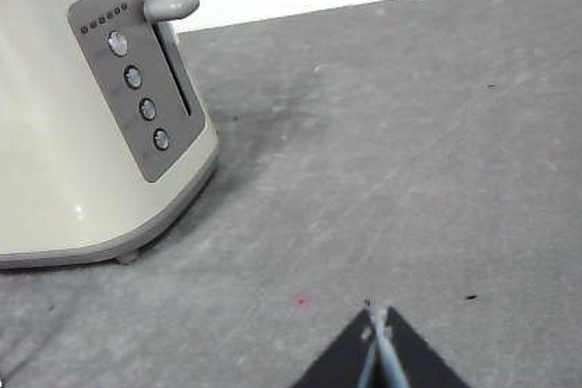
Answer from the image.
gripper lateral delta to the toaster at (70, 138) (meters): left: 0.166
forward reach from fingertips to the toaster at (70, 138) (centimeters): 22.7
